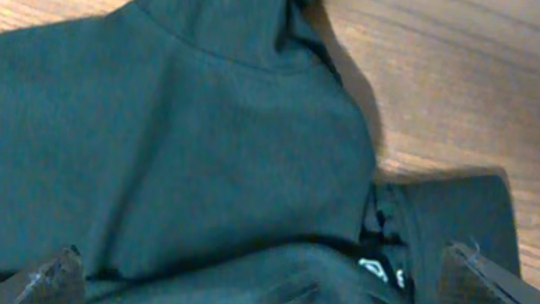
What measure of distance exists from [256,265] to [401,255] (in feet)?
0.28

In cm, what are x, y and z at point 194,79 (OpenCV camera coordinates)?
(-5.0, -4.8, 29.8)

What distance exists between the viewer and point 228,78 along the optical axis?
11.66 inches

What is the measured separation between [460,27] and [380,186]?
11.5cm

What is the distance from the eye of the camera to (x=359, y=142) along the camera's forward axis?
0.28 metres

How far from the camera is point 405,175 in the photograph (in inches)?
11.18

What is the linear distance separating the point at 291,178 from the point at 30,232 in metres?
0.17

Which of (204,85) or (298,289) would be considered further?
(204,85)

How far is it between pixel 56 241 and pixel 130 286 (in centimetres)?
5.8

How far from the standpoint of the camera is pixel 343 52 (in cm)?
29.5

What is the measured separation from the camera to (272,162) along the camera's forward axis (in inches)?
11.42

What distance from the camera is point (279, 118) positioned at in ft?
0.96

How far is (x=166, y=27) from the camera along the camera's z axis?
11.82 inches

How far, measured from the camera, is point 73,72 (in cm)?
30.6

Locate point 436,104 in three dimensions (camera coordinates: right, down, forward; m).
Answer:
(0.104, -0.030, 0.287)

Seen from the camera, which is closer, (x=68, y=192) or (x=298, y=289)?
(x=298, y=289)

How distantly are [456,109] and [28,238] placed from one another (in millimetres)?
285

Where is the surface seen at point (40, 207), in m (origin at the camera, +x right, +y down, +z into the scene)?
(-0.151, 0.036, 0.298)

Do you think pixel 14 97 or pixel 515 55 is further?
pixel 14 97

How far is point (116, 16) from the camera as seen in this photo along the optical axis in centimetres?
30.6

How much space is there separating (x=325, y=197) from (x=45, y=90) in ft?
0.66
